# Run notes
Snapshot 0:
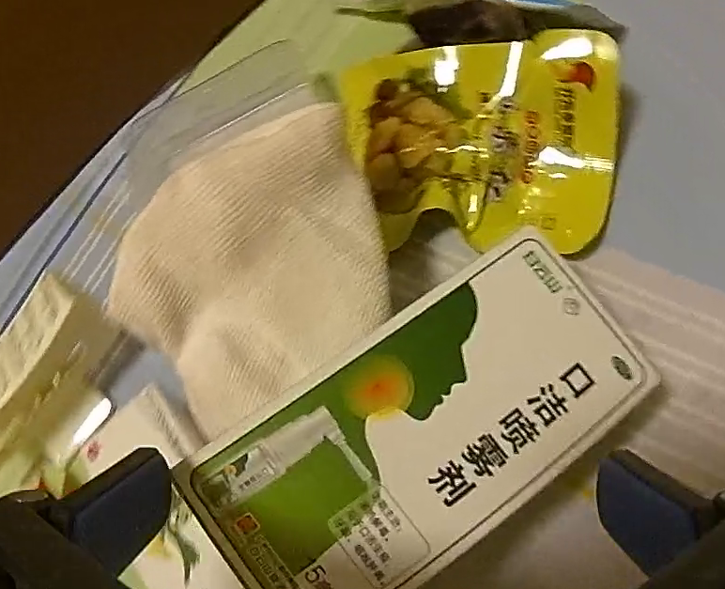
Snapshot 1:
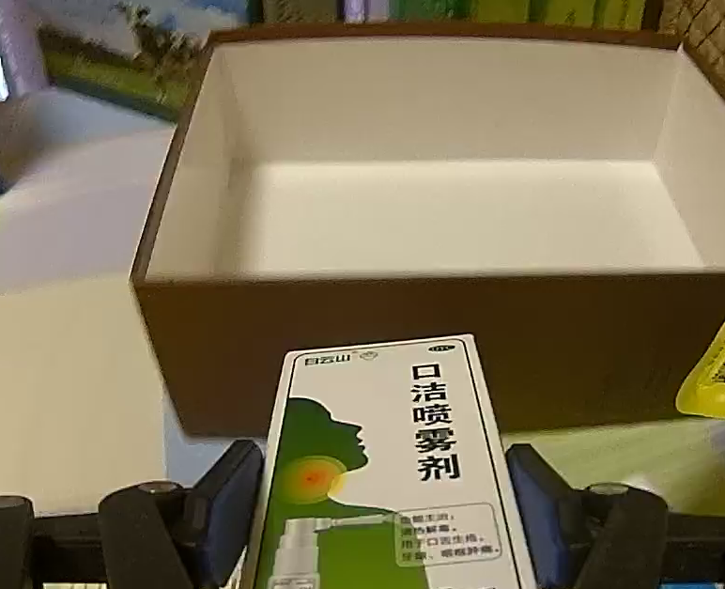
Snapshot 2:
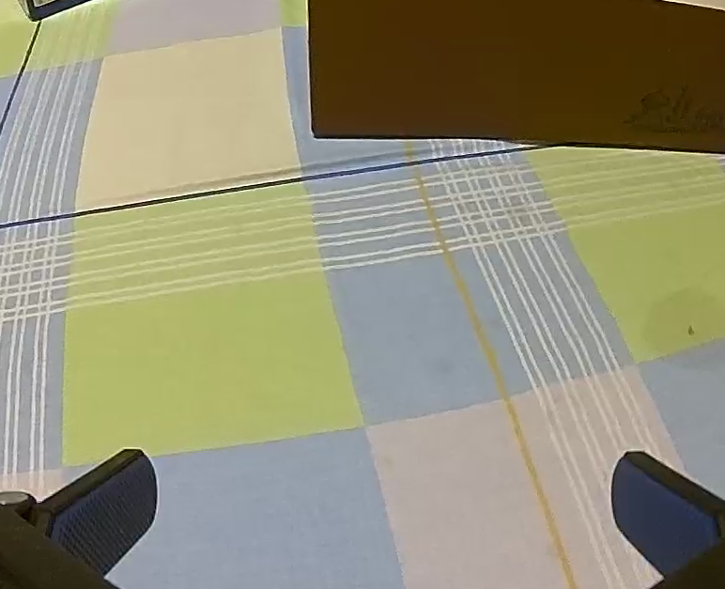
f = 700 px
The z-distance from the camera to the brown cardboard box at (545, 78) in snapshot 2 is 40.9 cm.
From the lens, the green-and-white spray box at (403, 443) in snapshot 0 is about 15.8 cm away.
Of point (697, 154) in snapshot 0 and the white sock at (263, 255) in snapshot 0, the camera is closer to the white sock at (263, 255) in snapshot 0.
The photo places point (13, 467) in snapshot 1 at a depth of 34.5 cm.
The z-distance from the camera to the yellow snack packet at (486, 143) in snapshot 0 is 22.8 cm.
